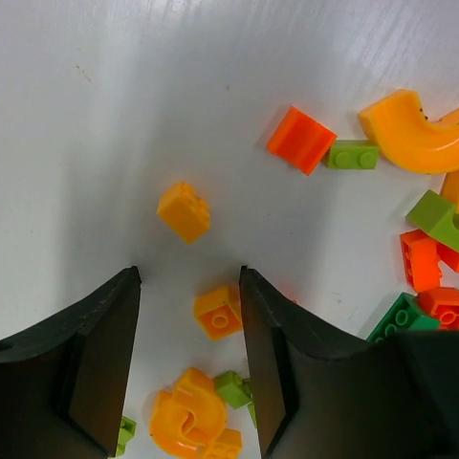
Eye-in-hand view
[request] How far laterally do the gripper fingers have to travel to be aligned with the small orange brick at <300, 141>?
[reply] 3.8 centimetres right.
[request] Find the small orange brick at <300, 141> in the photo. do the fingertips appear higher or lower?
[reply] Lower.
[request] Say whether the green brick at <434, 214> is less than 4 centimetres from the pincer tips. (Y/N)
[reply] N.
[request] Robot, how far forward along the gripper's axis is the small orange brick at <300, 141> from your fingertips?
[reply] 1.8 centimetres.
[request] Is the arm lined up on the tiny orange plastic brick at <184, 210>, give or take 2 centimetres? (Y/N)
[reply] N.
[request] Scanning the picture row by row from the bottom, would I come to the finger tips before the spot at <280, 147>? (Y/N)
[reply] Y.
